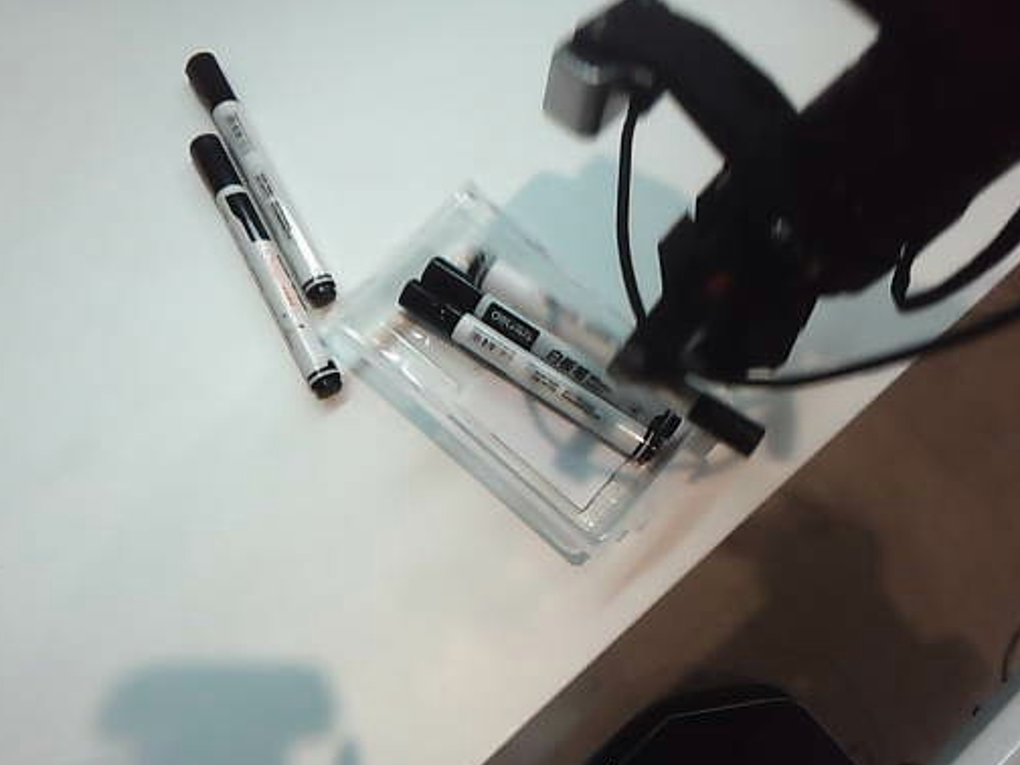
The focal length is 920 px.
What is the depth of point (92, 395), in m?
0.428
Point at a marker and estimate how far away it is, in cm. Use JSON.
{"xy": [215, 166], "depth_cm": 44.9}
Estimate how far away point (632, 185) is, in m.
0.487
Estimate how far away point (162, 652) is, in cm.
40.2
